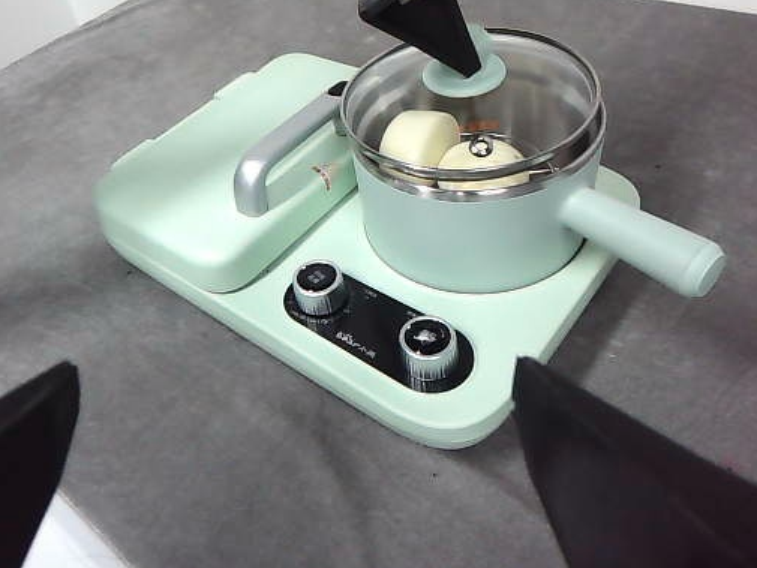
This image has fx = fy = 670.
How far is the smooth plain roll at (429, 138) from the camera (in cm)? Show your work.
Actual size ≈ 4.6 cm
Edges: (387, 128), (454, 145)
Size in pixels = √((454 − 387)² + (145 − 128)²) = 69 px
Distance = focal length × actual size ÷ size in pixels = 670 × 4.6 ÷ 69 = 44.7 cm
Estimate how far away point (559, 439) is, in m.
0.10
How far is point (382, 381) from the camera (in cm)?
39.5
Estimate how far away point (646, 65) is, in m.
0.68
